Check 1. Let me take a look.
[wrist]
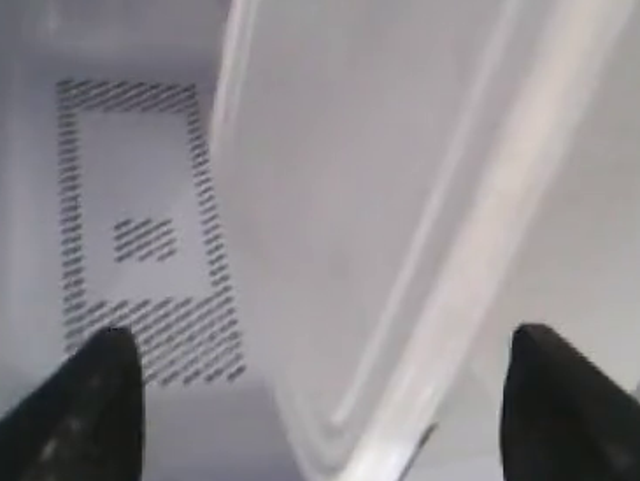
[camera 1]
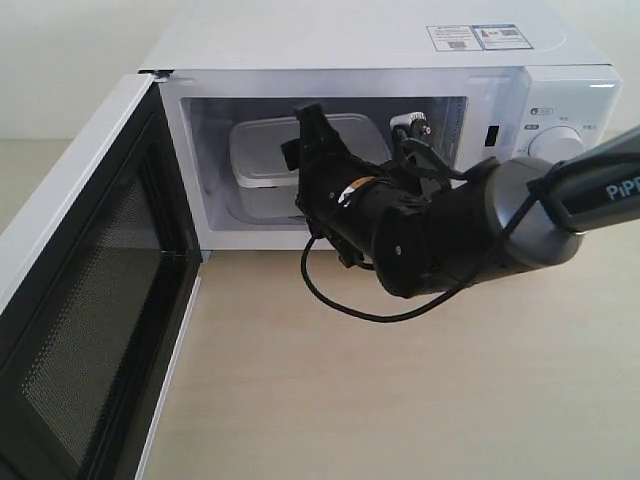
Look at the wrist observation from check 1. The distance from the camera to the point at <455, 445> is 25.3 centimetres.
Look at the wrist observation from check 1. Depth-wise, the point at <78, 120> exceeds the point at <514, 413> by 21.2 centimetres.
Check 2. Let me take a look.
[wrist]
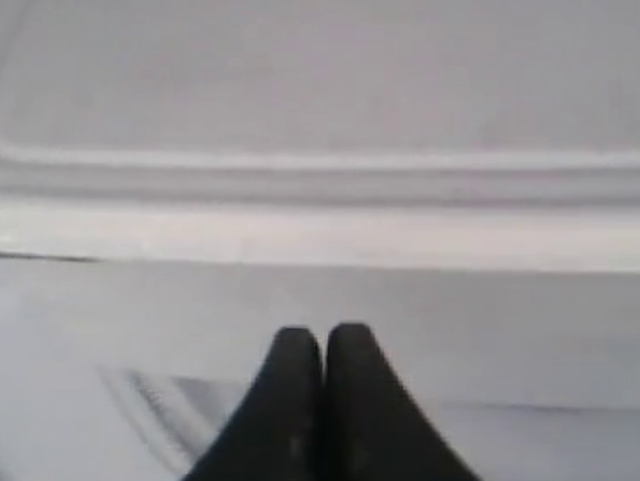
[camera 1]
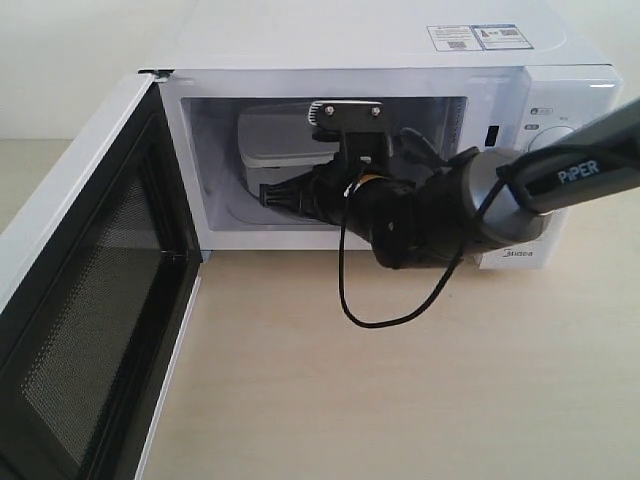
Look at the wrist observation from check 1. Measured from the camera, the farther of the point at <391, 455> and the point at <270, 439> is the point at <270, 439>.
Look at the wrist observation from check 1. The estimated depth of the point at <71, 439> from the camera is 9.1 centimetres.
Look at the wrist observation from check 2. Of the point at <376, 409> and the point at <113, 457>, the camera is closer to the point at <376, 409>.
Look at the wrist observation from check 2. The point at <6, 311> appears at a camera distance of 22.4 centimetres.
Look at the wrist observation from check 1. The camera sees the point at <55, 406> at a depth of 9.5 centimetres.
